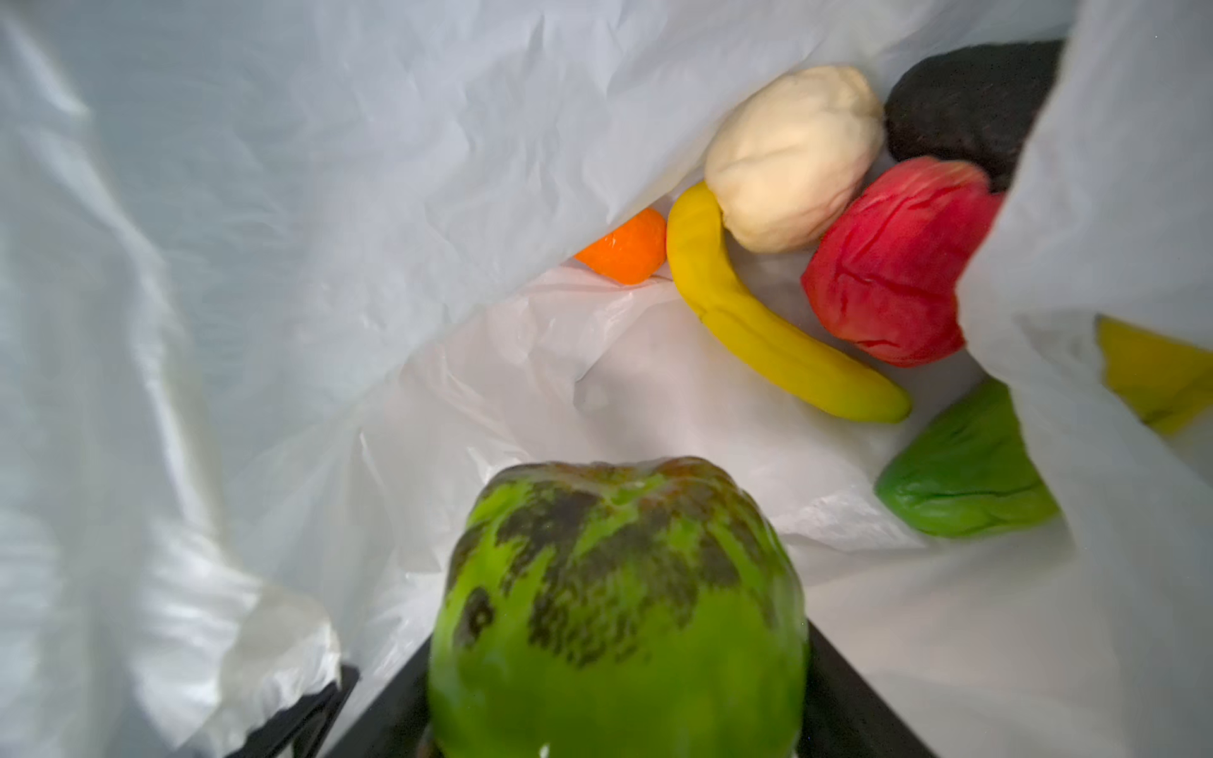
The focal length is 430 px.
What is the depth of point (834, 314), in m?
0.175
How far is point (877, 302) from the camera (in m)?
0.161
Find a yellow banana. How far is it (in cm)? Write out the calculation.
Position in the image: (798, 361)
Endpoints: (669, 217), (865, 421)
Span in pixels = sqrt((865 - 669)**2 + (421 - 217)**2) = 283 px
Physical span ~ 13.3 cm
Distance from the camera = focal length * physical span / span in pixels = 430 * 13.3 / 283 = 20.2 cm
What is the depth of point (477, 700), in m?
0.060
